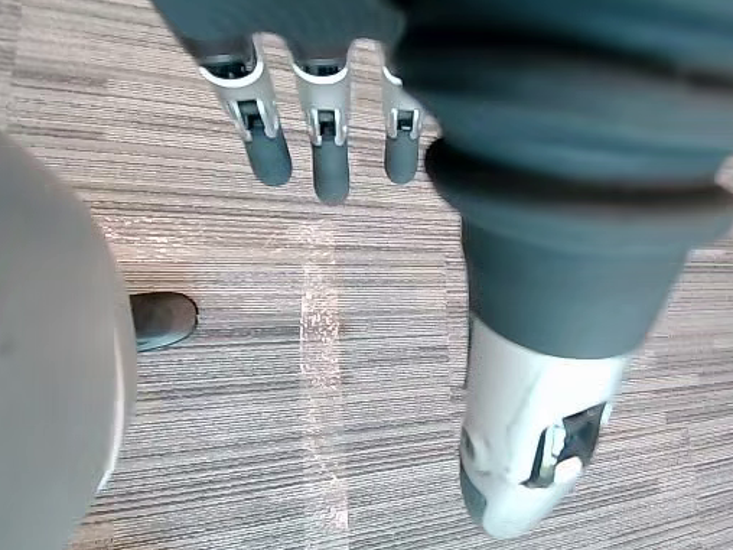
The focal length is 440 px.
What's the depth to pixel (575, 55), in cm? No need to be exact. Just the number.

5

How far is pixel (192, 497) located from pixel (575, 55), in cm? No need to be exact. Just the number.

61

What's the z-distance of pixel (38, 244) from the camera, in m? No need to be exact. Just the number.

0.17

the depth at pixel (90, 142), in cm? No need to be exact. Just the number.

55

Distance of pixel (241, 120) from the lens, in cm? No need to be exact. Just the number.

15

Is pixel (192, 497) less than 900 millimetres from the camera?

yes

